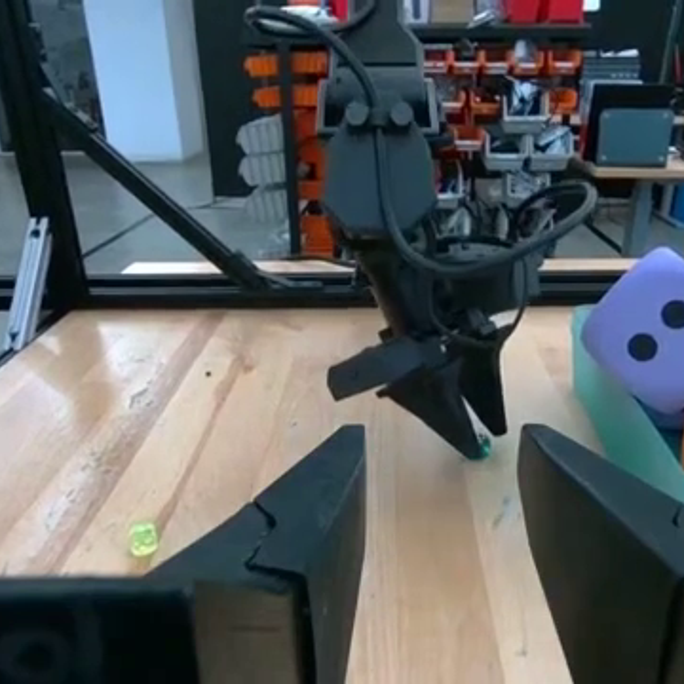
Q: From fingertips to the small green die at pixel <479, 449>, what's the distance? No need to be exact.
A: 32 centimetres
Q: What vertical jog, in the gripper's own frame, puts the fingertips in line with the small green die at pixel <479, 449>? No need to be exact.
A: 16 centimetres down
